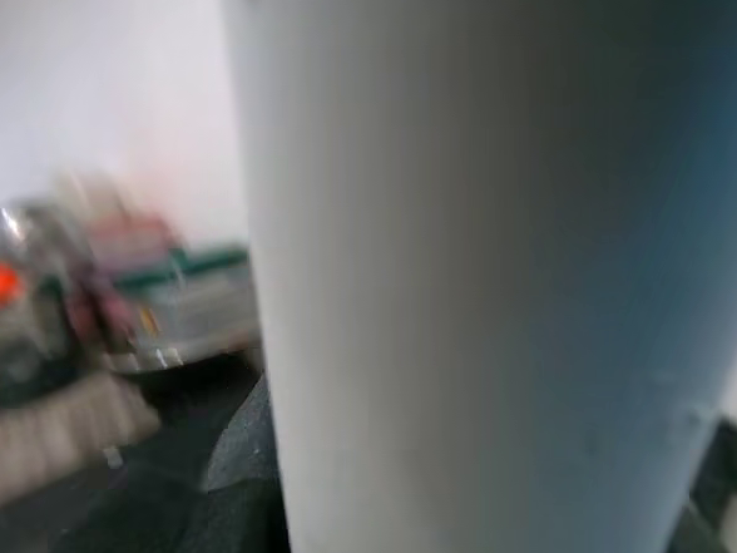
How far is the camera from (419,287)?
48 mm

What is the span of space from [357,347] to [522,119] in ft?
0.090

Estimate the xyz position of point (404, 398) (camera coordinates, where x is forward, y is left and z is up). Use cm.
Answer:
(5.3, -0.4, -1.3)

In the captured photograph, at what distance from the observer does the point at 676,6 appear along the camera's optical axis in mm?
40

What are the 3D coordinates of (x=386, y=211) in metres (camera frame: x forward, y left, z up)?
(0.047, -0.002, 0.006)

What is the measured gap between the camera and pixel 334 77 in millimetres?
46

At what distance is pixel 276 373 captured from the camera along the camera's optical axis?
0.213 feet

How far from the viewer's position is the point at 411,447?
55 millimetres

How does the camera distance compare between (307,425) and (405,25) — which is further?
(307,425)

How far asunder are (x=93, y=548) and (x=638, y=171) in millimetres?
72

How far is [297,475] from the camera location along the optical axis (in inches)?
2.62

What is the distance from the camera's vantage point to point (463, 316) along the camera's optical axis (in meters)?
0.048

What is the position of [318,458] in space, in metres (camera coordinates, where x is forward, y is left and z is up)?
(0.062, 0.006, -0.022)

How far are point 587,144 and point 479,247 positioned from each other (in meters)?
0.013

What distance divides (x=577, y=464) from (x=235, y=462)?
4.4 cm

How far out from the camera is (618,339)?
0.050 meters

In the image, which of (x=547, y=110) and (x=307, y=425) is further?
(x=307, y=425)

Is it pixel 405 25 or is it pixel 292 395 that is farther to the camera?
pixel 292 395

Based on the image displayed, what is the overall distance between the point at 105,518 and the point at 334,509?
0.028 metres

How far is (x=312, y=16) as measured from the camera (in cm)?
4.5
